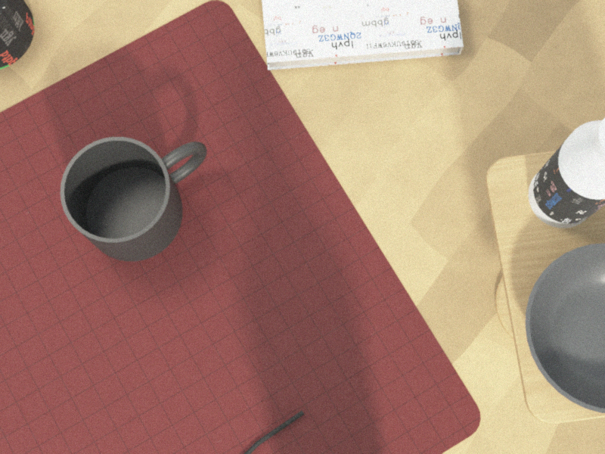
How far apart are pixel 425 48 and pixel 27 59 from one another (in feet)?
1.14

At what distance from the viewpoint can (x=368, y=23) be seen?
0.80m

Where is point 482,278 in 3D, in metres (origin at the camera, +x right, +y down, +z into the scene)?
(0.149, 0.043, 0.767)

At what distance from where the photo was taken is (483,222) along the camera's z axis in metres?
0.78

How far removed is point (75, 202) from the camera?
73.9 centimetres

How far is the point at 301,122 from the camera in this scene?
79.8cm

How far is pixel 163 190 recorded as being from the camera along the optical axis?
78.0cm

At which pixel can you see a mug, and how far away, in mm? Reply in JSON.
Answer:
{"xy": [127, 195], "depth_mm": 779}

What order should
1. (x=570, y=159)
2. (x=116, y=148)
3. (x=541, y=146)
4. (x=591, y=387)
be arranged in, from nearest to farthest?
(x=570, y=159) → (x=591, y=387) → (x=116, y=148) → (x=541, y=146)

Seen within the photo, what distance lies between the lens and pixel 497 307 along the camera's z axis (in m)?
0.76

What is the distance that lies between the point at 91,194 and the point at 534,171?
363 mm

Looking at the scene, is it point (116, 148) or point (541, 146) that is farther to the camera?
point (541, 146)

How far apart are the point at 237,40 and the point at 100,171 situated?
16.8 cm

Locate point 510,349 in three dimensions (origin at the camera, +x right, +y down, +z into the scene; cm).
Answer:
(16.9, 10.0, 75.4)

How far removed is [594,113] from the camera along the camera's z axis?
800 millimetres

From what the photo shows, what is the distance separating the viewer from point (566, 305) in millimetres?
635

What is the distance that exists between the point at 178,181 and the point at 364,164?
0.16m

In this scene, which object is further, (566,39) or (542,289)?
(566,39)
